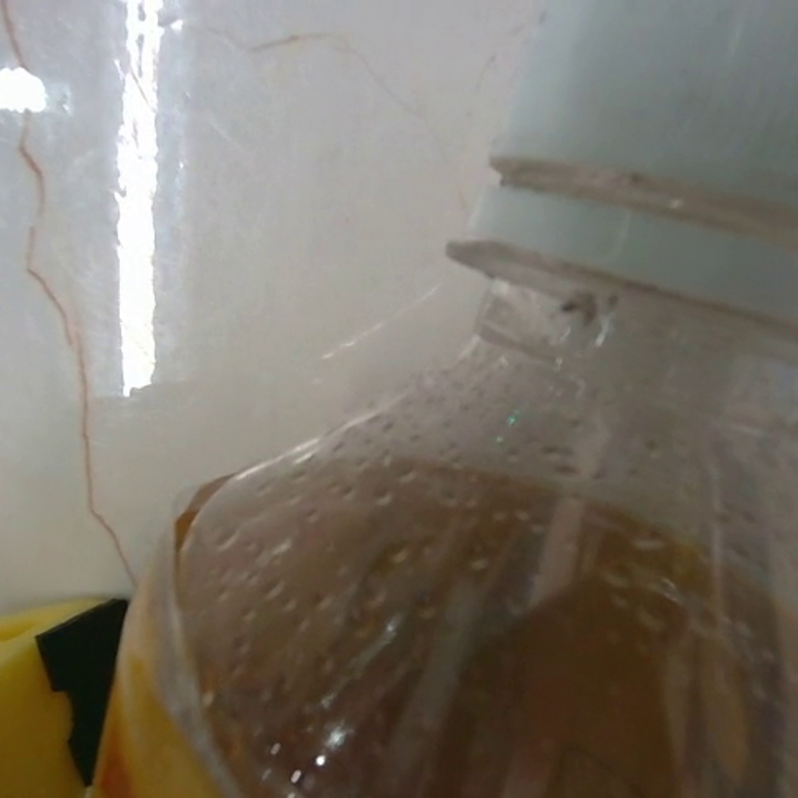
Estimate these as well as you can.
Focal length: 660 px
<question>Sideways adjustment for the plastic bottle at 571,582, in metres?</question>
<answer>My estimate is 0.011 m to the right.</answer>
